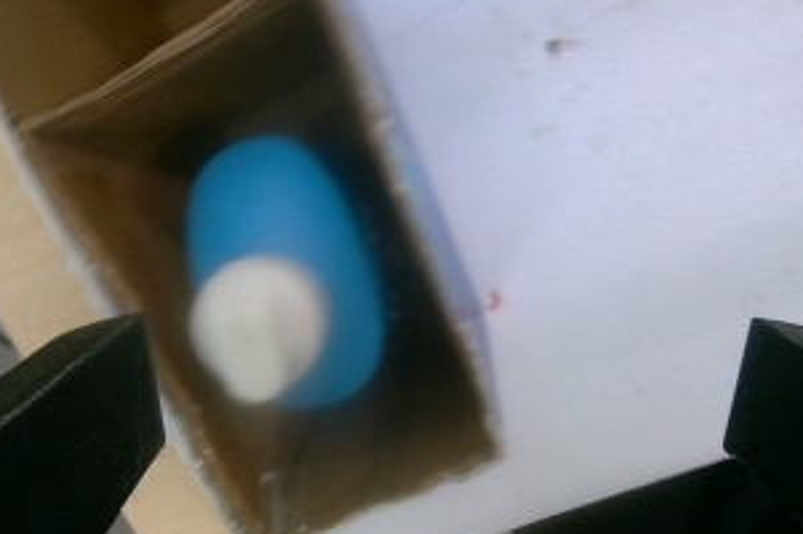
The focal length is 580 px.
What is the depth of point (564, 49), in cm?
29.2
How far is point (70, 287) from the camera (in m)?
0.37
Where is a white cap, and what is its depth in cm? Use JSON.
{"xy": [260, 308], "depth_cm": 13.5}
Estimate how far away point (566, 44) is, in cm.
29.1
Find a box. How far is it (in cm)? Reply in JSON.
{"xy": [134, 81], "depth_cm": 16.5}
